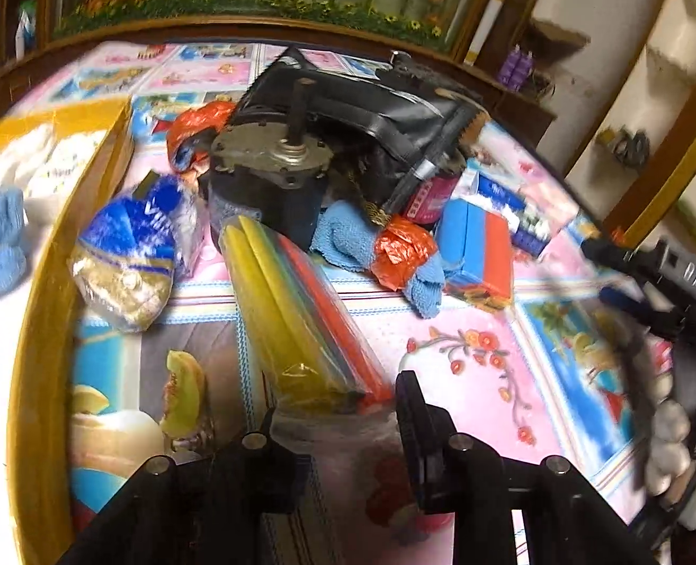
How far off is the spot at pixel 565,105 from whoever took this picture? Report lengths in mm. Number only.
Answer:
1182
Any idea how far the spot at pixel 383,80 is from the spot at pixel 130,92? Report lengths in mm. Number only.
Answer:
358
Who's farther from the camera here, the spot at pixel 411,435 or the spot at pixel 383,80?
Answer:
spot at pixel 383,80
